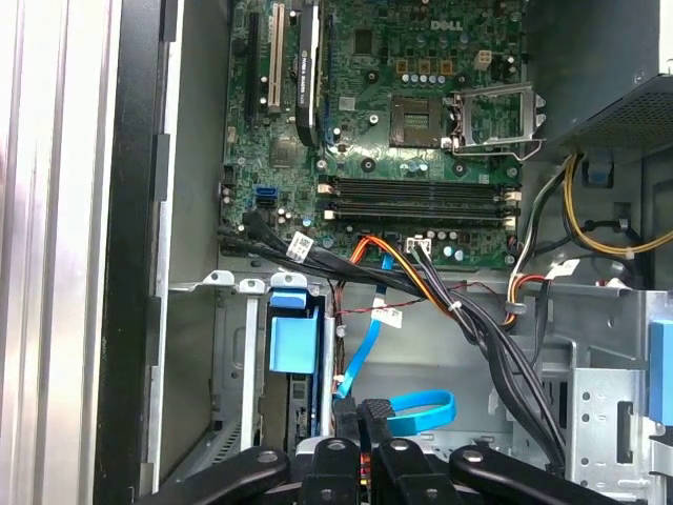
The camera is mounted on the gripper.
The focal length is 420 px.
Taking pixel column 181, row 51 as the reference, how far behind it is pixel column 36, row 43 in depth? Report lengths in inches.
6.9 inches.
Say whether pixel column 631, row 60 is located less than 6 inches from the camera that shot this. (Y/N)
N.
How far away from the viewer does pixel column 244, row 404 sit? Report lengths in inches.
7.9 inches.
If I drew a straight line from pixel column 244, row 404 to pixel column 120, row 112, how long would it be? Report lengths in inches.
5.8 inches.
